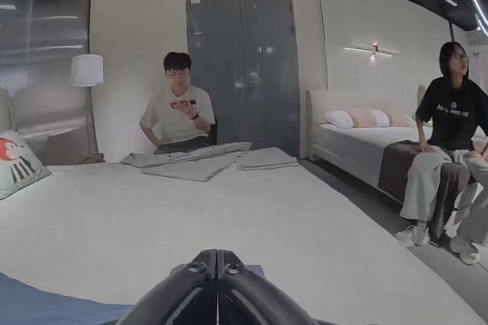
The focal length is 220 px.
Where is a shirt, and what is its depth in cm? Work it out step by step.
Position in the image: (176, 127)
Opposite edges: (169, 87), (182, 141)
Size in the image = sqrt((182 - 169)^2 + (141 - 87)^2) = 56 px
Actual size: about 43.5 cm
Depth = focal length * actual size / size in the image = 220 * 43.5 / 56 = 170.9 cm
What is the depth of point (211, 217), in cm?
62.1
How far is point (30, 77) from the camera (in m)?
1.476
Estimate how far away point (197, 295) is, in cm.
7.5
